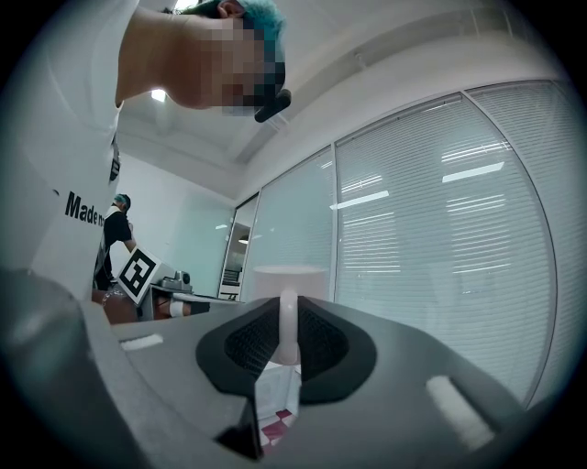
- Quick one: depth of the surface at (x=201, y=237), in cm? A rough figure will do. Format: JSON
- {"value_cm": 211}
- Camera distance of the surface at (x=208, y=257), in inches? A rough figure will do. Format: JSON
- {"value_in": 85}
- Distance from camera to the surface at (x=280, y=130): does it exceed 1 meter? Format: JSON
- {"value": true}
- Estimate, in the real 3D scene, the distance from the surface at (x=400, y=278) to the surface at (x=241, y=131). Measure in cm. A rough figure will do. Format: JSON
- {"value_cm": 293}
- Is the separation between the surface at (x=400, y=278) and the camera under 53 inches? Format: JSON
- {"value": true}
